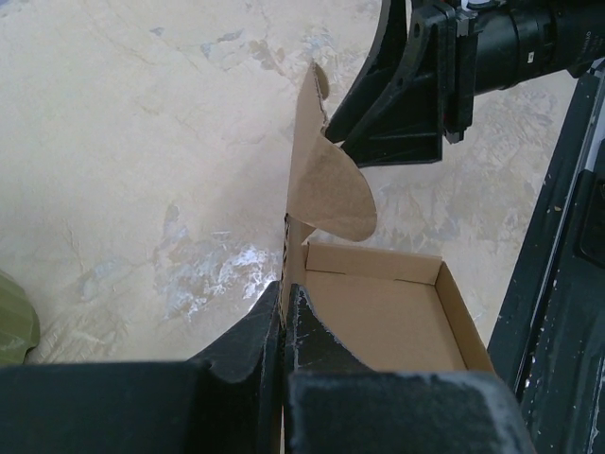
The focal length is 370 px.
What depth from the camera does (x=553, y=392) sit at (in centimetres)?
33.2

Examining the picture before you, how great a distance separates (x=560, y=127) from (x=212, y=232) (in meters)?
0.473

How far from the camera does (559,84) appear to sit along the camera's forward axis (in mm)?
527

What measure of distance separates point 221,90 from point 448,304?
1.151 feet

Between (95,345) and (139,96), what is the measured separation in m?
0.281

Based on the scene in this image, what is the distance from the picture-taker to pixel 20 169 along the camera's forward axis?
37.0 centimetres

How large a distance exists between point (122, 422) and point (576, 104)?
0.652m

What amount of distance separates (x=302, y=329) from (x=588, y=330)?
0.393m

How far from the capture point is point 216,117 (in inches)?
16.83

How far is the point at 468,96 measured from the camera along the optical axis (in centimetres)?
24.1

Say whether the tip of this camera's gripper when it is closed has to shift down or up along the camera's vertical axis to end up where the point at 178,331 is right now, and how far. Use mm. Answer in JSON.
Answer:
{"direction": "down", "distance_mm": 64}

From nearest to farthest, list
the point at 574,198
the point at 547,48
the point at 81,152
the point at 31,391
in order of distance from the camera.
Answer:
1. the point at 31,391
2. the point at 547,48
3. the point at 81,152
4. the point at 574,198

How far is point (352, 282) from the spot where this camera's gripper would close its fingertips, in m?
0.209

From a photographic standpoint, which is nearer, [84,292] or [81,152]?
[84,292]

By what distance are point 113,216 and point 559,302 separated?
0.457m

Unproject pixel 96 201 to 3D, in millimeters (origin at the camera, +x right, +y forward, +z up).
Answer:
(-211, 365, 28)

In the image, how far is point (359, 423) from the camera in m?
0.031

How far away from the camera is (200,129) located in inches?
16.46

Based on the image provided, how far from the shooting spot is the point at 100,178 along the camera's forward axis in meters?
0.377

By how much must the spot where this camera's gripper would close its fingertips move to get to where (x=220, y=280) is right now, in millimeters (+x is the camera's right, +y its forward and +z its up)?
(-74, 197, -23)

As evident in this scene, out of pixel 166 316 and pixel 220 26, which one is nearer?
pixel 166 316

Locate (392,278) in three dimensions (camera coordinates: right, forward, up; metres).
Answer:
(0.081, 0.356, -0.047)

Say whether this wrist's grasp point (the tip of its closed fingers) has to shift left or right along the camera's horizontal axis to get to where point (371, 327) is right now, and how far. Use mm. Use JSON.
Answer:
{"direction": "right", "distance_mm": 61}

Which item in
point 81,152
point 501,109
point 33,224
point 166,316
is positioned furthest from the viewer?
point 501,109

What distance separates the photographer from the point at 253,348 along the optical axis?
0.270 ft

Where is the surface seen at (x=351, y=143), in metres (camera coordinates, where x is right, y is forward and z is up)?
(0.031, 0.265, 0.062)
